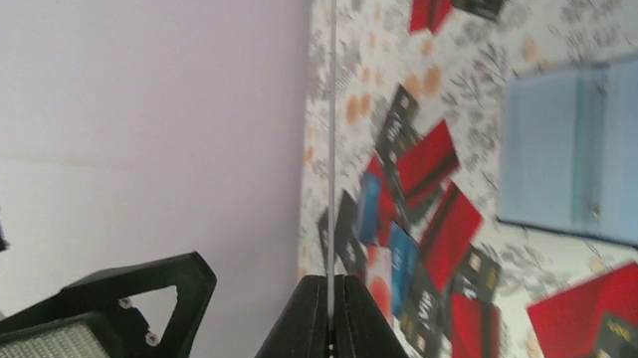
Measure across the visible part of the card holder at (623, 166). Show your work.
Physical span: about 10.1 cm
Edges: (623, 60), (623, 244)
Apparent span = 244 - 60 = 184 px
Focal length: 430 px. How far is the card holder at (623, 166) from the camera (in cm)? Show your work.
Depth = focal length * physical span / apparent span = 430 * 10.1 / 184 = 23.6 cm
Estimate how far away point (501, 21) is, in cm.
33.3
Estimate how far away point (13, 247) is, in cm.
62.5
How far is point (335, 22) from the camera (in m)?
0.666
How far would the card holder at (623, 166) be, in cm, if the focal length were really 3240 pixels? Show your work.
Depth = focal length * physical span / apparent span = 3240 * 10.1 / 184 = 177.8 cm
